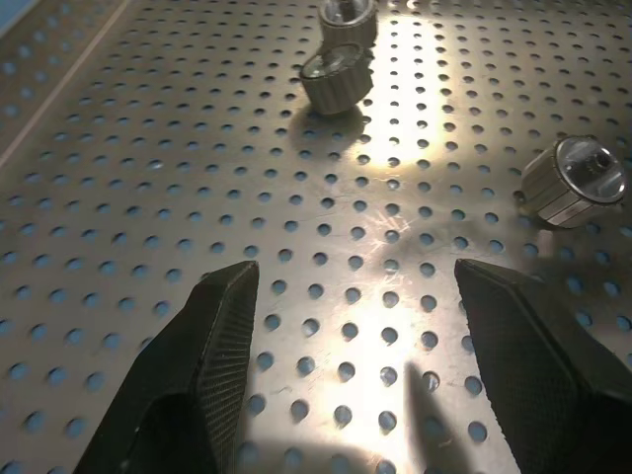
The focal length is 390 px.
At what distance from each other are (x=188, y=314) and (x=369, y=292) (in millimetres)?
87

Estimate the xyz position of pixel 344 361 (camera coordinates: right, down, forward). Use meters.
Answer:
(0.010, 0.043, 0.134)

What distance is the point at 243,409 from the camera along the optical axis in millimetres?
125

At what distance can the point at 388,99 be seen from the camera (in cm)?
21.0

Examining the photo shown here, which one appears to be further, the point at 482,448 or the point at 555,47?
the point at 555,47

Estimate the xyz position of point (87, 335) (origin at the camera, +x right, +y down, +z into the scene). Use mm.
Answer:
(-83, 35, 139)

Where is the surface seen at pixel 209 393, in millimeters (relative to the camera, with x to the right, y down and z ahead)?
(-18, 26, 65)

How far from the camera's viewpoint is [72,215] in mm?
168

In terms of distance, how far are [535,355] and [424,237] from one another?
9.7 cm

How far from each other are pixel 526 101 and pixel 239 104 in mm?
156

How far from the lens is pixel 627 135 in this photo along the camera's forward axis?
7.65 inches

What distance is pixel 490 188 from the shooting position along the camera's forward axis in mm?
176

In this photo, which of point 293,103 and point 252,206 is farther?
point 293,103

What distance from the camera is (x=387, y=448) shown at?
119 millimetres

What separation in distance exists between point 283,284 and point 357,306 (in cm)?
2.9

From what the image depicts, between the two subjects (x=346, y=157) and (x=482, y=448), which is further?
(x=346, y=157)

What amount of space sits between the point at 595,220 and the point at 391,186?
8.9 centimetres

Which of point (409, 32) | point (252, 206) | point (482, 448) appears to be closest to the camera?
point (482, 448)

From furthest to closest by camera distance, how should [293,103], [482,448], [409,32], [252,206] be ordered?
[409,32]
[293,103]
[252,206]
[482,448]

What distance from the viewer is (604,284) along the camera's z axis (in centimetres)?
15.1

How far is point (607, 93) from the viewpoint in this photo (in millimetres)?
212

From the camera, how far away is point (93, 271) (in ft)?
0.503

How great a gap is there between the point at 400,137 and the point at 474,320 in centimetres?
12.0
